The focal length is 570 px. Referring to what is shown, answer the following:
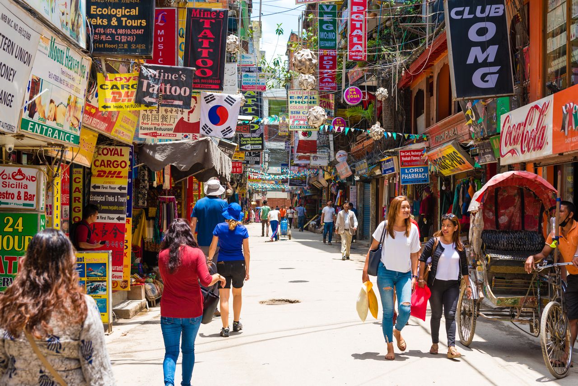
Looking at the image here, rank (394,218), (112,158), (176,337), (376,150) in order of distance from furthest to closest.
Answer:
(376,150) → (112,158) → (394,218) → (176,337)

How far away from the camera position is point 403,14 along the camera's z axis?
971 inches

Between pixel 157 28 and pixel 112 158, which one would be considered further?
pixel 157 28

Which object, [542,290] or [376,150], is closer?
[542,290]

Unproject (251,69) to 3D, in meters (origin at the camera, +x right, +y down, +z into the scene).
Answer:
(-1.93, -6.31, 29.23)

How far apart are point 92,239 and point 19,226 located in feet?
9.98

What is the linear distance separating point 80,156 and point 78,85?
5.03 feet

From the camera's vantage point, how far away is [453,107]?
61.5ft

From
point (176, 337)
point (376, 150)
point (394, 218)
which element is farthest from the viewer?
point (376, 150)

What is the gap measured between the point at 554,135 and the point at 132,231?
8699mm

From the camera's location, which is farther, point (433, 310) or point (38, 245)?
point (433, 310)

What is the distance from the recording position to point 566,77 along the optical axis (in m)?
11.0

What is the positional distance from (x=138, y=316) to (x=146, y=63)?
553 cm

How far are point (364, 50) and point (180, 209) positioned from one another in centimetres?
926

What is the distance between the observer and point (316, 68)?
26016mm

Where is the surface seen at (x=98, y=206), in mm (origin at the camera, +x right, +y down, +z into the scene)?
(-3272, 237, 9844)

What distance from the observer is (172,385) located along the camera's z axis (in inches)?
202

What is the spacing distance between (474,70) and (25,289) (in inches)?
420

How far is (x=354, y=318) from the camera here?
9.56m

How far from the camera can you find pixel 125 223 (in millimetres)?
9875

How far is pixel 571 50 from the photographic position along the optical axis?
35.7ft

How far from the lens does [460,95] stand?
1170cm

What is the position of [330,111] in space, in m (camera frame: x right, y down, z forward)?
(2.24, -4.35, 30.73)
